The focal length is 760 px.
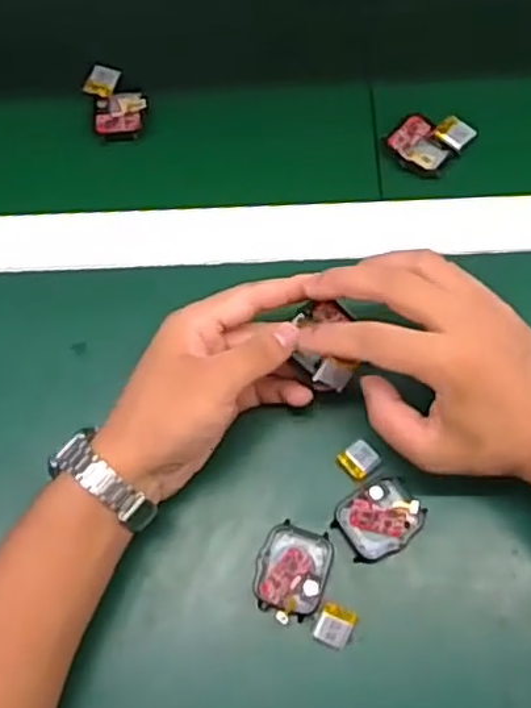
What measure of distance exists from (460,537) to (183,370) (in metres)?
0.182

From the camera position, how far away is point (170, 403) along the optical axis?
0.377 metres

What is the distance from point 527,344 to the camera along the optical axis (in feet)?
1.224

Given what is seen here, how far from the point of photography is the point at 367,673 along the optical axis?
405 mm

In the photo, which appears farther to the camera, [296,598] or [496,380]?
[296,598]

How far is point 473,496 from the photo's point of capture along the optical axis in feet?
1.404

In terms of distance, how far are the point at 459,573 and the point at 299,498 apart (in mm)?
97

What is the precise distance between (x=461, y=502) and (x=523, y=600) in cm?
6.0

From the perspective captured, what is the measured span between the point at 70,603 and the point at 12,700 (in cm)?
5.0

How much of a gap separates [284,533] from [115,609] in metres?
0.101

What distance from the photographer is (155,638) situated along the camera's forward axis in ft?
1.349

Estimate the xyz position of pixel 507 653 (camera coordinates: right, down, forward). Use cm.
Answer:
(12.9, 15.9, 40.3)

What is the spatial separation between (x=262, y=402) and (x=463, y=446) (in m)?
0.127

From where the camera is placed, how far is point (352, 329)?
0.368m

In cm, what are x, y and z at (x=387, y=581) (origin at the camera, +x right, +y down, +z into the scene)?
(6.7, 12.5, 42.0)

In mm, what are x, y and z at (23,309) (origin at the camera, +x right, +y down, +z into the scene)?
(-151, -27, 476)

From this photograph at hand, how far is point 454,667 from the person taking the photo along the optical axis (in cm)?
40.5

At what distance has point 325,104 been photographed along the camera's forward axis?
849mm

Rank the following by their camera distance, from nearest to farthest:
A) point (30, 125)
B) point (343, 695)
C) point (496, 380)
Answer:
1. point (496, 380)
2. point (343, 695)
3. point (30, 125)

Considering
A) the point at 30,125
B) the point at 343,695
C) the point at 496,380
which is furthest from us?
the point at 30,125

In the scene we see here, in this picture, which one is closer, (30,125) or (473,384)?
(473,384)

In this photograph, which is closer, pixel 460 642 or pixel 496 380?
pixel 496 380

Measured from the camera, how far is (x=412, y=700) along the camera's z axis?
401 mm
